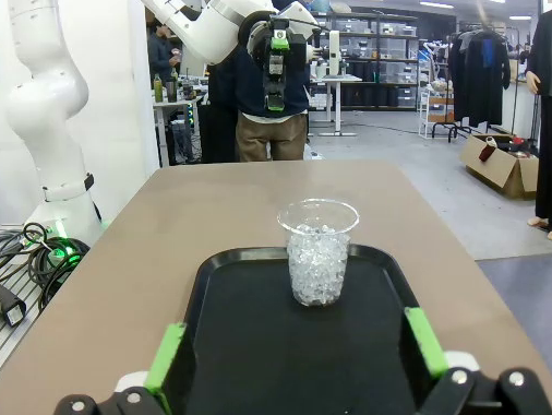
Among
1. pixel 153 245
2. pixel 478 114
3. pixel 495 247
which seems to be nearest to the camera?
pixel 153 245

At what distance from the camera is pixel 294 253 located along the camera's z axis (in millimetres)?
407

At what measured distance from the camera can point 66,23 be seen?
1.545 meters

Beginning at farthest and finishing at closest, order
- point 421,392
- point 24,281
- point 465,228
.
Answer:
1. point 465,228
2. point 24,281
3. point 421,392

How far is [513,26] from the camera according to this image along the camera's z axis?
5.435 meters

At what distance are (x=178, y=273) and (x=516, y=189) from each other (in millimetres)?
3015

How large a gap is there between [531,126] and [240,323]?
4553mm

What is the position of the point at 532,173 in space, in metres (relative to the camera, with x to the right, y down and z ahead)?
(2.011, -0.258, 2.662)

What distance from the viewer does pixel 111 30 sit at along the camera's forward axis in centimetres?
158.9

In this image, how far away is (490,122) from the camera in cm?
370.7

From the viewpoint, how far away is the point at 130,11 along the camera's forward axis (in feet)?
5.196

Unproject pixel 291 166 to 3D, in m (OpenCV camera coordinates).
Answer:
(0.038, -0.098, 0.949)

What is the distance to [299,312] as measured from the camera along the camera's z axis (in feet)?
1.404

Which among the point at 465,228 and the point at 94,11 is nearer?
the point at 94,11

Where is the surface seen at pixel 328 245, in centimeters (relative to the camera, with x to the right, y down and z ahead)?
(5.3, 3.7, 39.2)

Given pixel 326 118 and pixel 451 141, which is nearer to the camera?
pixel 451 141

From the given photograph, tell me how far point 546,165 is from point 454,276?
7.180 ft

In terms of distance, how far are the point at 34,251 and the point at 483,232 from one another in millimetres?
2445

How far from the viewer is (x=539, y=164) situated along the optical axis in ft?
7.040

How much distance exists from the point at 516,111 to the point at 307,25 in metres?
4.308

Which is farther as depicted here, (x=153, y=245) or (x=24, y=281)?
(x=24, y=281)

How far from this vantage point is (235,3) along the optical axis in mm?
650

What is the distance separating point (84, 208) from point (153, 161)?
1269 millimetres
